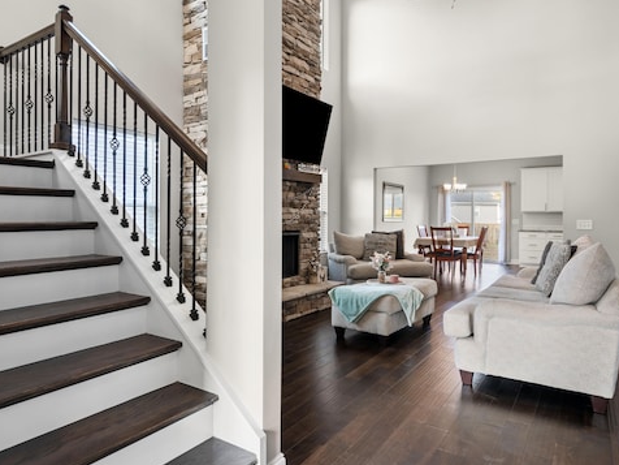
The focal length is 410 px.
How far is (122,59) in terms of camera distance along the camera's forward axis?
195 inches

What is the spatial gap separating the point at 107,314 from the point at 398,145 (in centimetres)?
602

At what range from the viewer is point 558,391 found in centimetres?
274

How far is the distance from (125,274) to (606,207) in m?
5.69

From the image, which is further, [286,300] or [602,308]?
[286,300]

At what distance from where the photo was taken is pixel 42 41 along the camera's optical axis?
3.42 metres

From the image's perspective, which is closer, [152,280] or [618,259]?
[152,280]

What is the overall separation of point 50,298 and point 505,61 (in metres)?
6.43

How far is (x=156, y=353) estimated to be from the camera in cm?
191

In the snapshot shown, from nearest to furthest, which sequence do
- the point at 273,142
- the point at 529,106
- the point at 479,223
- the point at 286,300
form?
the point at 273,142
the point at 286,300
the point at 529,106
the point at 479,223

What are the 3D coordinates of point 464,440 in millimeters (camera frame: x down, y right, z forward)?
(1123, 843, 2157)

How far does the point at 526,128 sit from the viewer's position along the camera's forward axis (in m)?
5.78

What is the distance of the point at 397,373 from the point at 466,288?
4009 millimetres

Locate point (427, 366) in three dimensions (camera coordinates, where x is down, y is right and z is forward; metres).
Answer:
(1.08, 0.96, 3.24)

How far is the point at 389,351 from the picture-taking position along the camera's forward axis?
12.0 ft

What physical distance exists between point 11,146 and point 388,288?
3.69m

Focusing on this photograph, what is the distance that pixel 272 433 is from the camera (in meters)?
1.86

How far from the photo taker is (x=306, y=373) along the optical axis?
3.18 meters

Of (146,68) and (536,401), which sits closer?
(536,401)

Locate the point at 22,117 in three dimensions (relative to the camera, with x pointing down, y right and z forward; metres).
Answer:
(-1.06, -2.61, 4.00)

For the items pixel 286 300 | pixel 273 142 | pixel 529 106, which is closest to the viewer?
pixel 273 142

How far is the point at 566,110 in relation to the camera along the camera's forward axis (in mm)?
5410

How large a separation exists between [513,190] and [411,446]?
947cm
